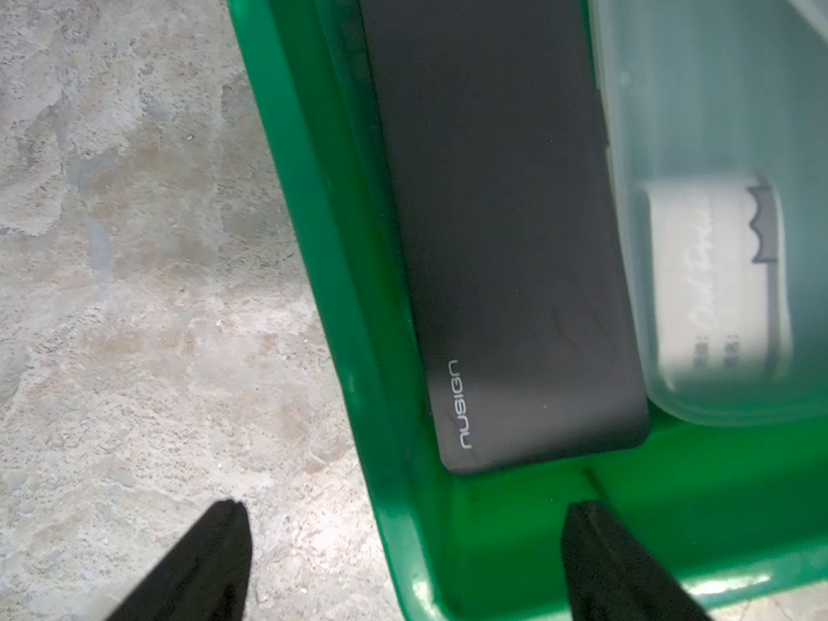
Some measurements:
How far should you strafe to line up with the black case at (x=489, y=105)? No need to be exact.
right 3 cm

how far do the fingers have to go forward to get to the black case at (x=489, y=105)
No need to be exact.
~9 cm

